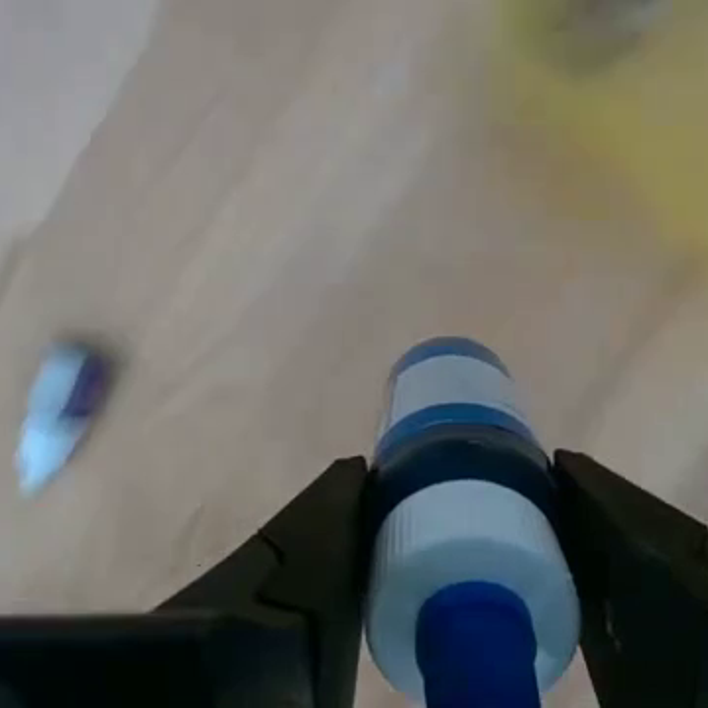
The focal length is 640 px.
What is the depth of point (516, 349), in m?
0.225
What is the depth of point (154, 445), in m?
0.227
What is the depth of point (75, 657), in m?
0.035
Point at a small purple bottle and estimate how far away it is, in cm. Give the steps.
Pixel: (58, 412)
Endpoints: (29, 404), (85, 433)
Size in the image = √((85 − 29)² + (433 − 404)²) = 63 px
Real size ≈ 1.9 cm
Distance = focal length × real size / size in the image = 640 × 1.9 / 63 = 19.3 cm
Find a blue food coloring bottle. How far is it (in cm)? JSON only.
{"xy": [463, 516], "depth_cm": 8.4}
